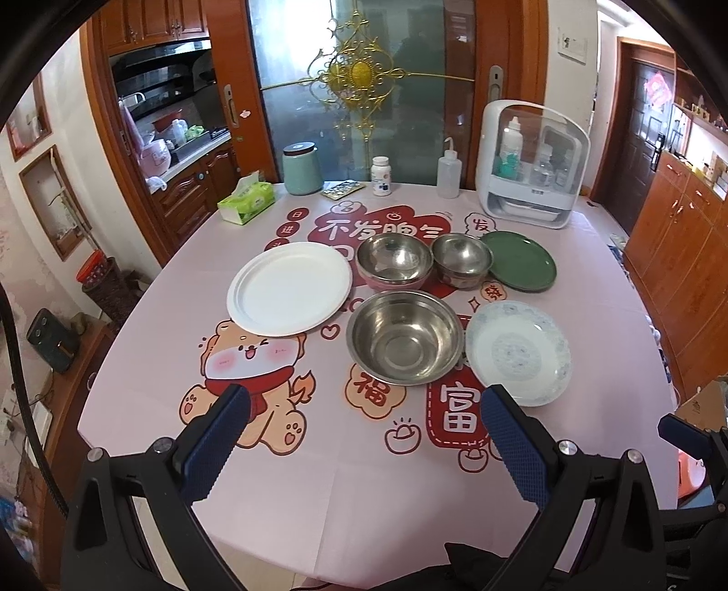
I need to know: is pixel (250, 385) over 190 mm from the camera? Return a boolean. true
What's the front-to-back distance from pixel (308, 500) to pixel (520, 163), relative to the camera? approximately 240 mm
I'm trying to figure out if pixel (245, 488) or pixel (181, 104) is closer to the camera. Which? pixel (245, 488)
